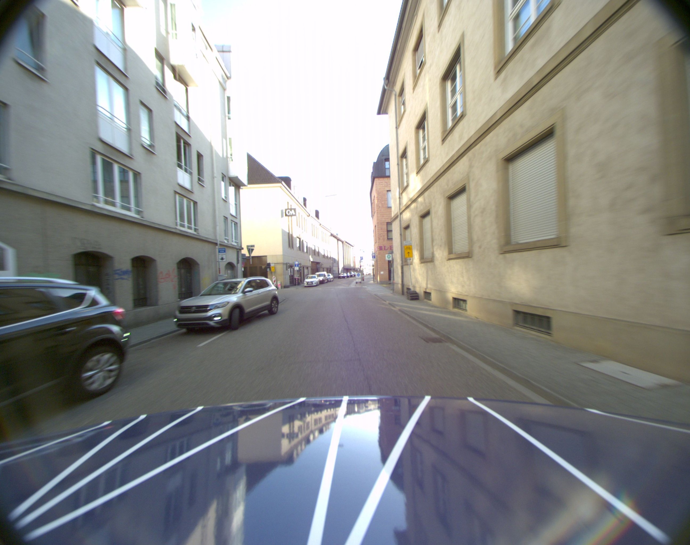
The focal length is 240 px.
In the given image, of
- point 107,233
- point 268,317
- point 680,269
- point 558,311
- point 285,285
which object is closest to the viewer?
point 680,269

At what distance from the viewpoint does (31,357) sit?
2.71 meters

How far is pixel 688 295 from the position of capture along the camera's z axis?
280cm

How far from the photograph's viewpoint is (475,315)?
6.97 m

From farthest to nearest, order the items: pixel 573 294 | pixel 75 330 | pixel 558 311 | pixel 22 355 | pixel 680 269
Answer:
pixel 558 311 → pixel 573 294 → pixel 75 330 → pixel 680 269 → pixel 22 355

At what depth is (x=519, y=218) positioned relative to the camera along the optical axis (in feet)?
18.0

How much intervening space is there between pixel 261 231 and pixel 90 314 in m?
26.4

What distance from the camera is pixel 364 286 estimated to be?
2783 cm

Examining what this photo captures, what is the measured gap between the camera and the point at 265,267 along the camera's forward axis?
27.7m

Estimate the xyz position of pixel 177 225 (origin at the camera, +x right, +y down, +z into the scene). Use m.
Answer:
(-7.11, -2.08, 10.18)

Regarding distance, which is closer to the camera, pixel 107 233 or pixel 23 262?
pixel 23 262

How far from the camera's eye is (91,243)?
6568 millimetres

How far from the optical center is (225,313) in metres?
6.87

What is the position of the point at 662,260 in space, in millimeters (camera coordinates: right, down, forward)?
(3903, -183, 2986)

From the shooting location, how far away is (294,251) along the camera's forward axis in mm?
33393

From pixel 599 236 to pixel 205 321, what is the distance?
27.5 ft

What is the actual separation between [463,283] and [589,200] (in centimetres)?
409

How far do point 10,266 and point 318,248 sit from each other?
44794 mm

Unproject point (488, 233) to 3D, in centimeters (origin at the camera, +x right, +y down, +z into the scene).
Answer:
(366, -107, 625)

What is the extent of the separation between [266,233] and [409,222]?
20.2 meters

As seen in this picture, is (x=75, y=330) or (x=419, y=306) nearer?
(x=75, y=330)

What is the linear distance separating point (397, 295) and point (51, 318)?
13990mm

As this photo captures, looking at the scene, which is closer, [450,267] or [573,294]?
[573,294]
